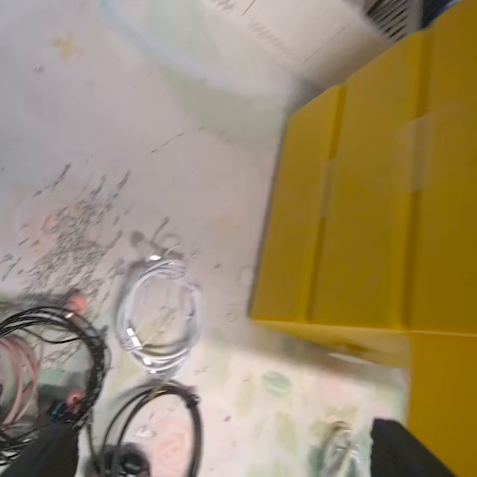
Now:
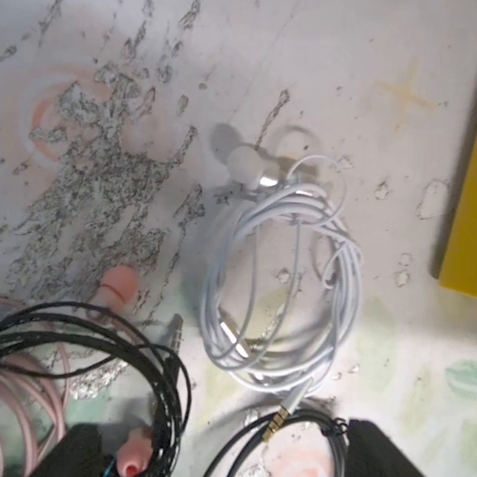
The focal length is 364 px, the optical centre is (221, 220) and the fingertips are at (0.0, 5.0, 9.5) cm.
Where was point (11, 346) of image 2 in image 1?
[22, 323]
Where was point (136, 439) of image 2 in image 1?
[76, 390]
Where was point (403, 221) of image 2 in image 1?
[230, 286]
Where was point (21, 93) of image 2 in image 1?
[41, 210]
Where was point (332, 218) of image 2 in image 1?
[187, 275]
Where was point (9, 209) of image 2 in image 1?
[26, 262]
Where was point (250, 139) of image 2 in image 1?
[149, 238]
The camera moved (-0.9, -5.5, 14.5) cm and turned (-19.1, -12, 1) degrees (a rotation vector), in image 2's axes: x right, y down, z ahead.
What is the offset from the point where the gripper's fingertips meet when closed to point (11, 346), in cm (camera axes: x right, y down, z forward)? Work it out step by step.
Same point in image 1: (22, 323)
Lens distortion: small
With the camera's turn undone = (22, 323) rotated by (19.1, 12, -1) degrees = (118, 198)
Parallax in y = 198 - 346 = -148 px
Pixels from centre = 198 - 220 = -22 px
Depth = (focal length · move down - pixels from centre · move ahead) / parallax = (364 · (-5.5) - (-22) · 14.5) / (-148) = (-2002 - (-319)) / (-148) = -1683 / (-148) = 11.4 cm
Right of the camera ≈ -6.5 cm
Down from the camera ≈ 3.6 cm
Offset = (right, down, depth) - fingertips = (-6.5, 3.6, 11.4) - (0.0, 5.0, 9.5) = (-6.5, -1.4, 1.9) cm
Between the fingers? no
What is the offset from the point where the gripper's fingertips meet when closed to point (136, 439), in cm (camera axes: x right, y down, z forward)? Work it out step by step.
Same point in image 1: (76, 390)
Lens distortion: small
With the camera's turn undone = (76, 390) rotated by (19.1, 12, -1) degrees = (169, 254)
Parallax in y = 254 - 439 = -185 px
Pixels from centre = 254 - 220 = 34 px
Depth = (focal length · move down - pixels from centre · move ahead) / parallax = (364 · (-5.5) - 34 · 14.5) / (-185) = (-2002 - 493) / (-185) = -2495 / (-185) = 13.5 cm
Right of the camera ≈ -3.1 cm
Down from the camera ≈ 7.6 cm
Offset = (right, down, depth) - fingertips = (-3.1, 7.6, 13.5) - (0.0, 5.0, 9.5) = (-3.1, 2.6, 4.0) cm
Between the fingers? no
